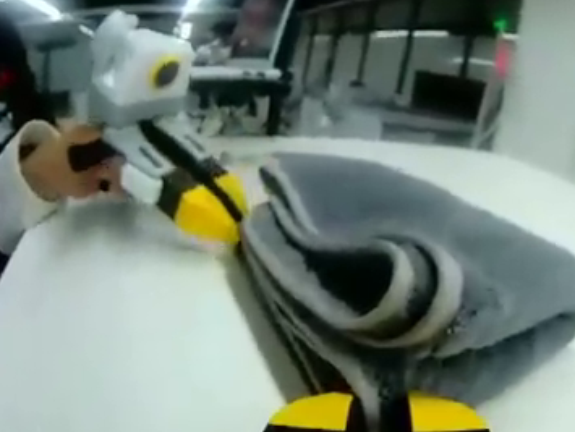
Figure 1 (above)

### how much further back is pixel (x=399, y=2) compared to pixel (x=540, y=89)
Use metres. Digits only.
1.917

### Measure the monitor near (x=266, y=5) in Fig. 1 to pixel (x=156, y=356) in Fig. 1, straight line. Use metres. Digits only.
0.691

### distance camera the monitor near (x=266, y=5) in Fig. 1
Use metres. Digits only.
0.625

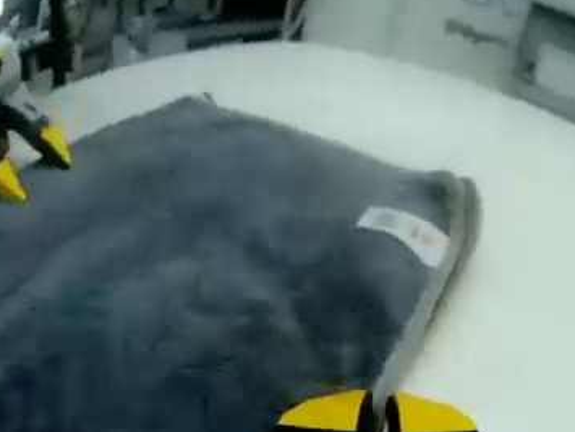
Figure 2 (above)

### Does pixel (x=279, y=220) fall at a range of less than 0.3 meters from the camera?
yes

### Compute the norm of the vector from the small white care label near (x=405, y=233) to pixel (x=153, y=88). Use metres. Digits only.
0.498

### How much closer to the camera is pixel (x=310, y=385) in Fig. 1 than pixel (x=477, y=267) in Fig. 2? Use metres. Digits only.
0.050

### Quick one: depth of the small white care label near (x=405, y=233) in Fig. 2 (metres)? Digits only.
0.188

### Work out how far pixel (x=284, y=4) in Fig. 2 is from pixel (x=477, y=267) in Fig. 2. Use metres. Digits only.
3.179

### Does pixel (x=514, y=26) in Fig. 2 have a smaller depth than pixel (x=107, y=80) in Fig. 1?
no

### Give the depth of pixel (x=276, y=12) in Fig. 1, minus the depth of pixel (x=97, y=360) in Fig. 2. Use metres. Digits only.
0.458

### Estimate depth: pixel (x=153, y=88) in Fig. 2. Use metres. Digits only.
0.518

